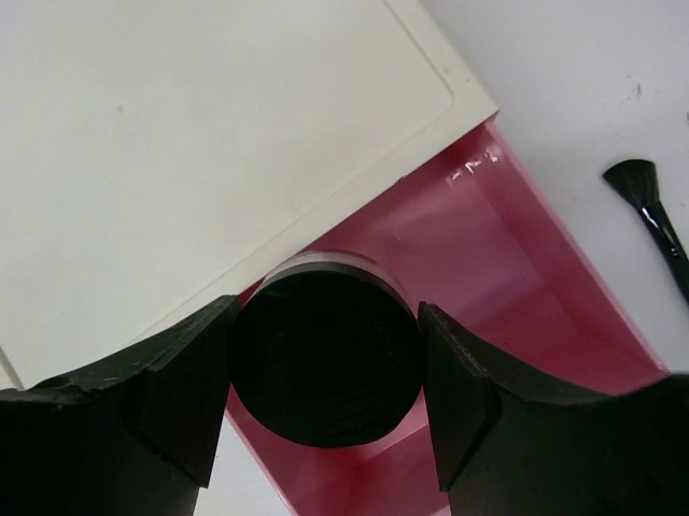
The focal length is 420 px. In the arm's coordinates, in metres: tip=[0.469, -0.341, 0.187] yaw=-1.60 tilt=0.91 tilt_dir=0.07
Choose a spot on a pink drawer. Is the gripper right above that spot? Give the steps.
Pink drawer: pixel (467, 233)
Where the gripper would land: (327, 309)
Error right in the image ≈ 0.061 m
Error up in the image ≈ 0.034 m
Image right, in the arm's axes = (cos(yaw), sin(yaw)) = (cos(-1.60), sin(-1.60)) = (-0.029, -1.000)
Image up, in the arm's axes = (-sin(yaw), cos(yaw)) = (1.000, -0.029)
Move = error right × image right + error up × image up = 0.061 × (-0.029, -1.000) + 0.034 × (1.000, -0.029) = (0.032, -0.062) m
Target = tip + move = (0.469, -0.341) + (0.032, -0.062) = (0.501, -0.403) m
Distance to move = √(0.032² + (-0.062)²) = 0.070 m
Lined up (within 0.02 m)? 0.070 ≥ 0.02, so no
